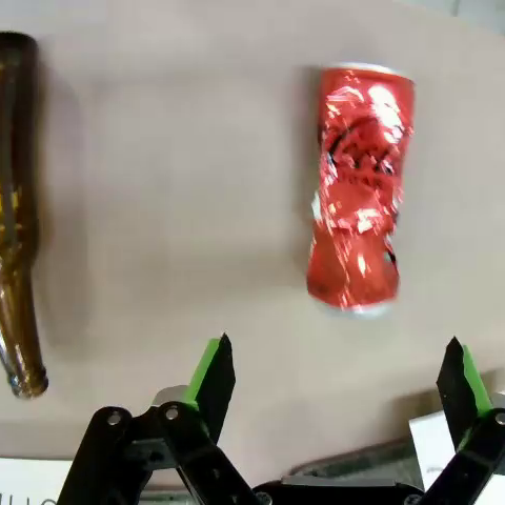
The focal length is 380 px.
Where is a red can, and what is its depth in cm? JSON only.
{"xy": [359, 188], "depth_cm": 18.6}
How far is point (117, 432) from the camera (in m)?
0.085
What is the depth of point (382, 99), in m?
0.169
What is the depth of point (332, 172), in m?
0.184
